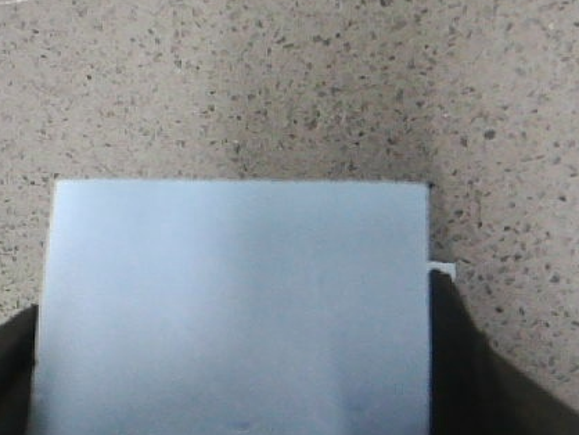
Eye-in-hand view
- Which is more close to camera, point (53, 428) or point (22, 281)?
- Point (53, 428)
- Compute the depth difference, point (107, 90) minus point (191, 201).
- 16.1 cm
- What is the depth value of point (371, 315)?
- 9.2 cm
- Does the gap between the lens and point (371, 237) exceed 20 cm? Yes or no?
- No
- How much distance separates the camera from point (153, 419)?
- 9.2 cm
